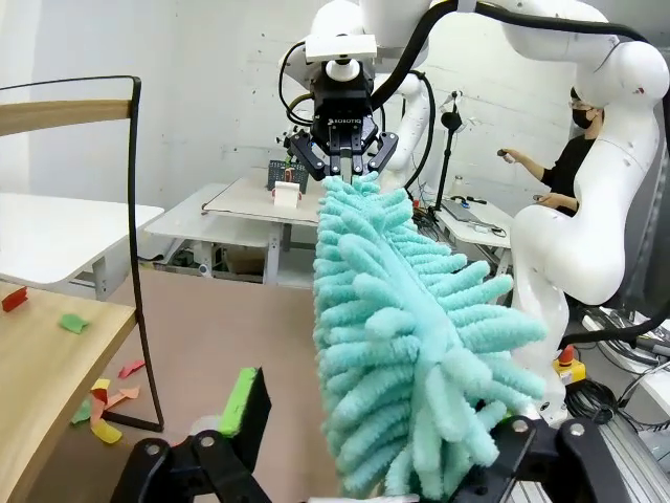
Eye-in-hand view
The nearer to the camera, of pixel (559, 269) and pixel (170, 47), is pixel (559, 269).
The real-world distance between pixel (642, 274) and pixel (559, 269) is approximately 10.2 feet.
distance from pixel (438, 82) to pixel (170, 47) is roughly 7.2 feet
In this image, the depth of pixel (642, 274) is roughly 8.4 feet.
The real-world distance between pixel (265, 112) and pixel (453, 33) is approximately 5.6 feet.
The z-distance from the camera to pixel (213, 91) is 9.3 feet.
